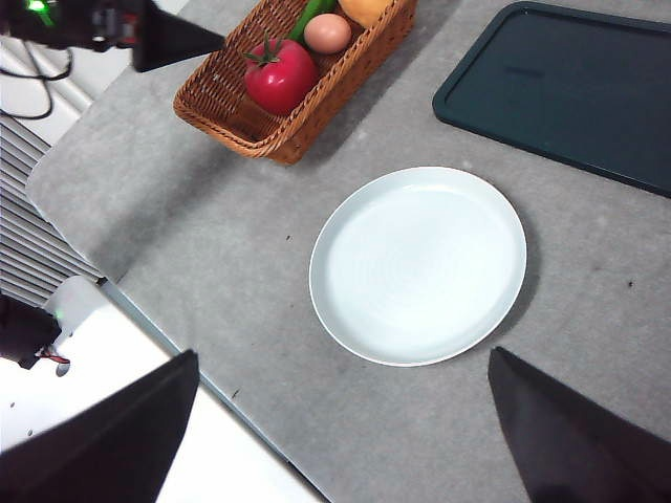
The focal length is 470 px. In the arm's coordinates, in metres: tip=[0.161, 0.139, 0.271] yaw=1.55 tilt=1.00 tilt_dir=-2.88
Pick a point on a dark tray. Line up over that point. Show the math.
Dark tray: at (558, 83)
Spot straight below the gripper: (492, 483)
Error right in the image ≈ 0.115 m
Error up in the image ≈ 0.328 m
Image right, in the arm's axes = (cos(yaw), sin(yaw)) = (cos(1.55), sin(1.55)) = (0.021, 1.000)
Image up, in the arm's axes = (-sin(yaw), cos(yaw)) = (-1.000, 0.021)
Move = error right × image right + error up × image up = 0.115 × (0.021, 1.000) + 0.328 × (-1.000, 0.021) = (-0.326, 0.122) m
Goal = tip + move = (0.161, 0.139) + (-0.326, 0.122) = (-0.165, 0.261) m
Distance to move = √((-0.326)² + 0.122²) = 0.348 m
Lined up to begin with (within 0.02 m)? 0.348 ≥ 0.02, so no
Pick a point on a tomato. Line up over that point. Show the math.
Tomato: at (280, 73)
Spot straight below the gripper: (492, 483)
Error right in the image ≈ -0.138 m
Error up in the image ≈ 0.375 m
Image right, in the arm's axes = (cos(yaw), sin(yaw)) = (cos(1.55), sin(1.55)) = (0.021, 1.000)
Image up, in the arm's axes = (-sin(yaw), cos(yaw)) = (-1.000, 0.021)
Move = error right × image right + error up × image up = -0.138 × (0.021, 1.000) + 0.375 × (-1.000, 0.021) = (-0.378, -0.130) m
Goal = tip + move = (0.161, 0.139) + (-0.378, -0.130) = (-0.217, 0.009) m
Distance to move = √((-0.378)² + (-0.130)²) = 0.400 m
Lined up to begin with (within 0.02 m)? 0.400 ≥ 0.02, so no
